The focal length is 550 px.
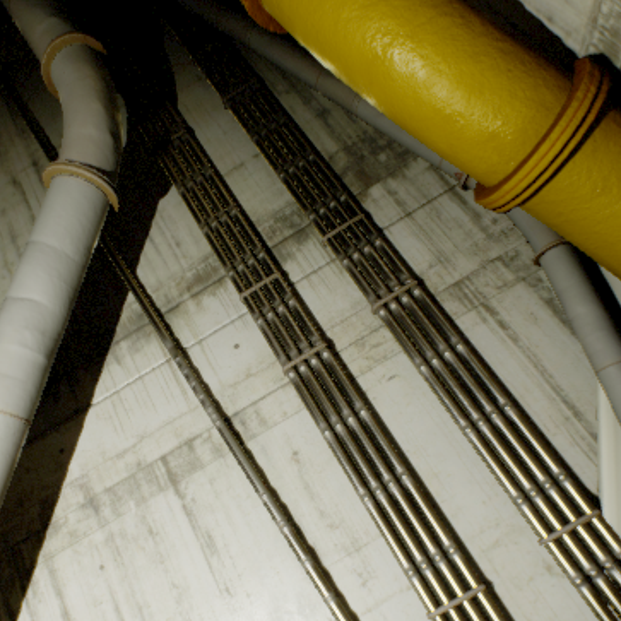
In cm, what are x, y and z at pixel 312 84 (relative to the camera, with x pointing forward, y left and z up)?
(567, 2, 211)

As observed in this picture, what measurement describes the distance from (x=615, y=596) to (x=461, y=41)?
3.53 metres

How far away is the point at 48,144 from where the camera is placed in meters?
6.64

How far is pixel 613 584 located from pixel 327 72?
480cm

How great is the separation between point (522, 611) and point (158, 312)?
3.92 meters

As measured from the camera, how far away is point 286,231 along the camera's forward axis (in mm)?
5426

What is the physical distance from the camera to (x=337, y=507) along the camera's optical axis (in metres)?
4.14

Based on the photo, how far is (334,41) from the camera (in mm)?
3826

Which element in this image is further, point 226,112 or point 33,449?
point 226,112

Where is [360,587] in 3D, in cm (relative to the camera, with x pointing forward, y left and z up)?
(385, -37, -205)

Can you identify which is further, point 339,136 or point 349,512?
point 339,136

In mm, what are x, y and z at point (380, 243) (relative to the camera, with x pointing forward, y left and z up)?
(5000, -583, 544)

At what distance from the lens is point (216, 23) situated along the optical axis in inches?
246

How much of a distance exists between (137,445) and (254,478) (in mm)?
1196

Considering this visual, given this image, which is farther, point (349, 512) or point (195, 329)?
point (195, 329)

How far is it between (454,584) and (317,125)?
14.7 feet

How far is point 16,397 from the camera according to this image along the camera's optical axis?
12.3 ft

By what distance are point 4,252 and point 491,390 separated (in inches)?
208

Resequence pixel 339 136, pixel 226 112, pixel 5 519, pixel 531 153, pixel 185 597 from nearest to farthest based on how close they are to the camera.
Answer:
pixel 531 153, pixel 185 597, pixel 5 519, pixel 339 136, pixel 226 112

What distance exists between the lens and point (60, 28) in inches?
205

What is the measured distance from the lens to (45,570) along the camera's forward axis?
168 inches

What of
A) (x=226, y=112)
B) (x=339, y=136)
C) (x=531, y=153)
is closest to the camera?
(x=531, y=153)

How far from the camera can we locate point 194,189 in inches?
224
